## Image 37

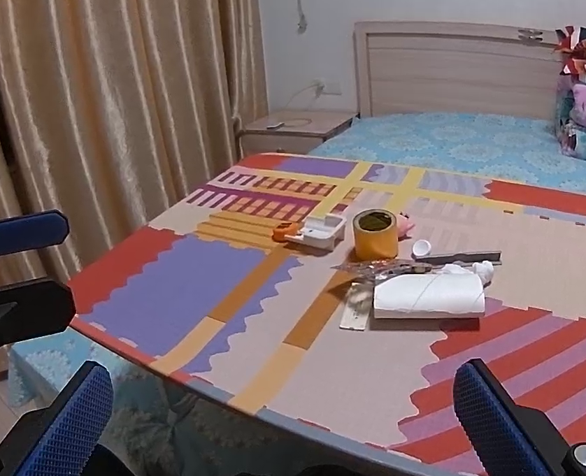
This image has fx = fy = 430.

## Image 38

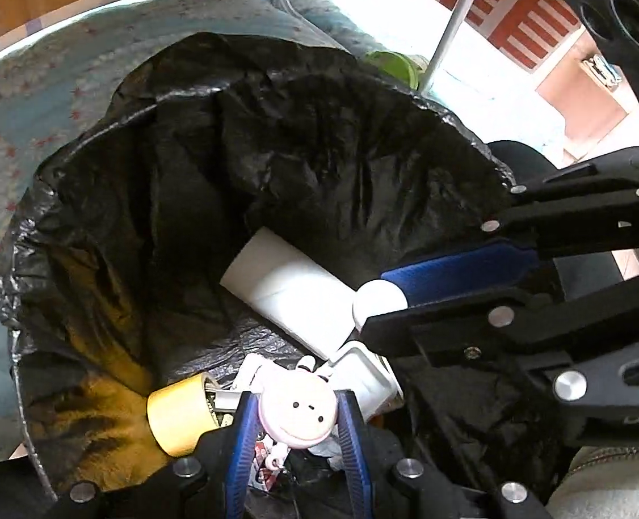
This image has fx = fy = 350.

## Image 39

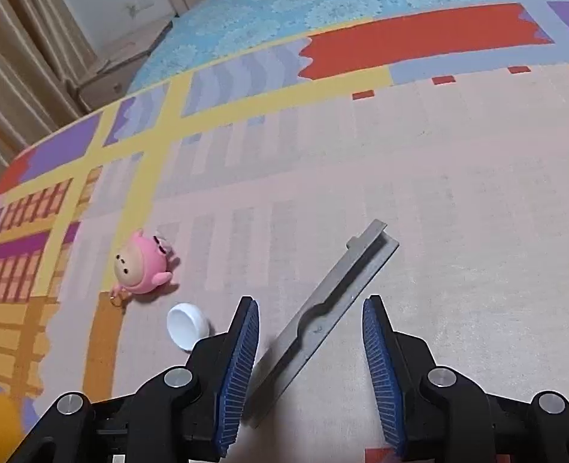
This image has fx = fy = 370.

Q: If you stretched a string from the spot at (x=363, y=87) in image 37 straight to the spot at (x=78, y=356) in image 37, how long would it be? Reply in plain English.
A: The distance separating the spot at (x=363, y=87) in image 37 and the spot at (x=78, y=356) in image 37 is roughly 1.92 meters.
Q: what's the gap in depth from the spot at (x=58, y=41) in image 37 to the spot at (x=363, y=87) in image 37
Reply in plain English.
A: How much farther the spot at (x=363, y=87) in image 37 is than the spot at (x=58, y=41) in image 37 from the camera: 0.93 meters.
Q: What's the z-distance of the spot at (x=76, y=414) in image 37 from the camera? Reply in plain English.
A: The distance from the camera to the spot at (x=76, y=414) in image 37 is 0.08 meters.
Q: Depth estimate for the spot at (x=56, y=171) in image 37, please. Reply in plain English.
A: The range from the camera to the spot at (x=56, y=171) in image 37 is 1.40 meters.
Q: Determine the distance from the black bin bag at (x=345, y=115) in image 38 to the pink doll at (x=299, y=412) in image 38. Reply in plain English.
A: A straight line from the black bin bag at (x=345, y=115) in image 38 to the pink doll at (x=299, y=412) in image 38 would be 0.13 meters long.
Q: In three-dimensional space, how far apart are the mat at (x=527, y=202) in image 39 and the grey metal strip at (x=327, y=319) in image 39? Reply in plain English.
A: The straight-line distance between the mat at (x=527, y=202) in image 39 and the grey metal strip at (x=327, y=319) in image 39 is 0.10 meters.
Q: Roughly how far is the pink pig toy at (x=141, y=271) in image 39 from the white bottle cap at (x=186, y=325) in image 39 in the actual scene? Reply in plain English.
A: The 3D distance between the pink pig toy at (x=141, y=271) in image 39 and the white bottle cap at (x=186, y=325) in image 39 comes to 0.04 meters.
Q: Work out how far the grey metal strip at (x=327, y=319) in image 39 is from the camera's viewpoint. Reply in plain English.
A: Measured from the camera, the grey metal strip at (x=327, y=319) in image 39 is 0.14 meters away.
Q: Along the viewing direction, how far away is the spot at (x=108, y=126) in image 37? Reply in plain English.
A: Along the camera's viewing axis, the spot at (x=108, y=126) in image 37 is 1.50 meters out.
